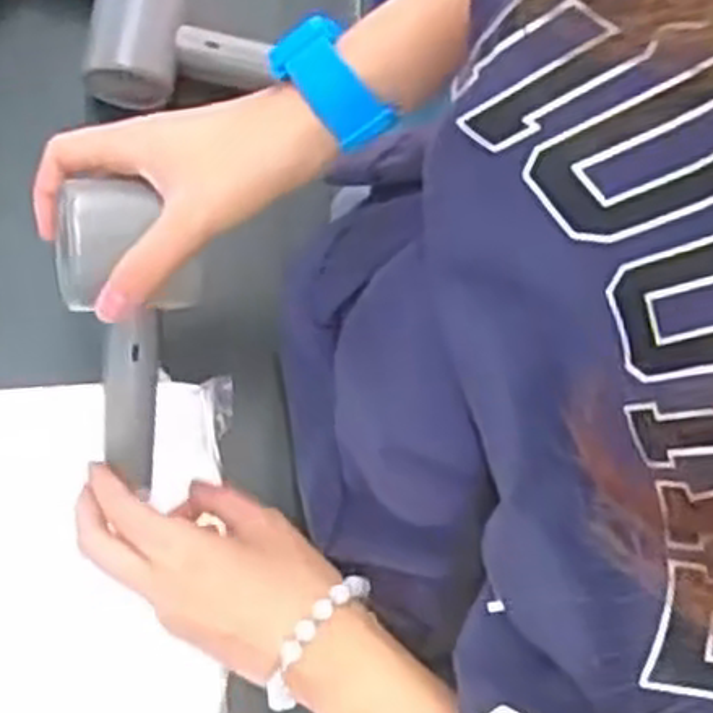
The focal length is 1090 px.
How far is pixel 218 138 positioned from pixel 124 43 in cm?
20.3

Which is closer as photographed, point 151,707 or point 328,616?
point 328,616

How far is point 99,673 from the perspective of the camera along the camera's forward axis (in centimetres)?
59.1

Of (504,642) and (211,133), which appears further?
(211,133)

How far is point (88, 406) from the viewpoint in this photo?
607 millimetres

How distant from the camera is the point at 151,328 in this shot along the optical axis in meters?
0.476

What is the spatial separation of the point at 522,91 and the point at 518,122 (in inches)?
0.40

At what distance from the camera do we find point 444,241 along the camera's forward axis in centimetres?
36.0

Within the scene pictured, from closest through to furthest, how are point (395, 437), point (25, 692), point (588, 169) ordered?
point (588, 169) < point (395, 437) < point (25, 692)

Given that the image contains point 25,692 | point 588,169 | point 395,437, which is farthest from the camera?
point 25,692

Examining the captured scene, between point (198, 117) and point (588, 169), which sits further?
point (198, 117)

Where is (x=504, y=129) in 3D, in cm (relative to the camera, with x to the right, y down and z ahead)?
(4.2, -6.7, 33.5)

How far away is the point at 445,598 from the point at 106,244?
19.4cm

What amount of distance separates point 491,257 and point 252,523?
0.188 metres

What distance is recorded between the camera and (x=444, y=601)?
0.405 metres

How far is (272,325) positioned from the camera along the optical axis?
0.702m

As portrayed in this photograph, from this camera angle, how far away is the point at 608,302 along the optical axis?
1.087 ft

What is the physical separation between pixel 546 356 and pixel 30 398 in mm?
355

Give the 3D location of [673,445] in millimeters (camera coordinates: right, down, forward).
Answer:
(83, 24, 308)

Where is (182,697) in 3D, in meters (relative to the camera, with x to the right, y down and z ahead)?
(-0.094, 0.185, 0.581)

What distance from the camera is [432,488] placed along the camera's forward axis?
39.7cm

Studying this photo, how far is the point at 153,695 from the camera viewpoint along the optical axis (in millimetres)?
586

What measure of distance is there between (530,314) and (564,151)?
50 mm
